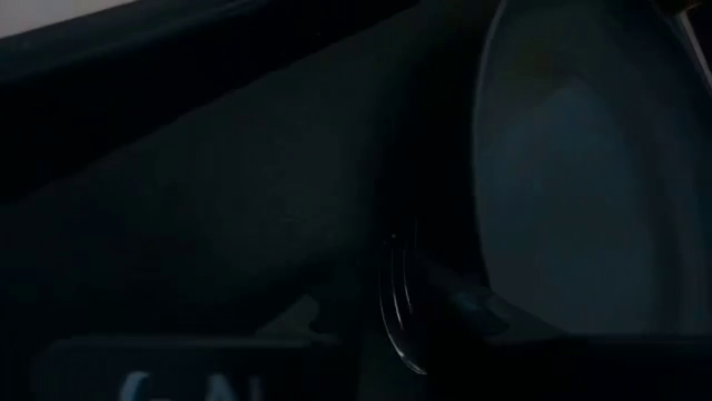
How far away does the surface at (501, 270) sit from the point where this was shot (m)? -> 0.148
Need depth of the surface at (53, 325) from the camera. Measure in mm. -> 81
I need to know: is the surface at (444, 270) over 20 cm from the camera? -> Nope.
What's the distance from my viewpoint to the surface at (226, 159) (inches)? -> 4.1
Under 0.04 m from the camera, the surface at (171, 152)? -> Nope.
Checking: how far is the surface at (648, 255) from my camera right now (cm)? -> 19.8
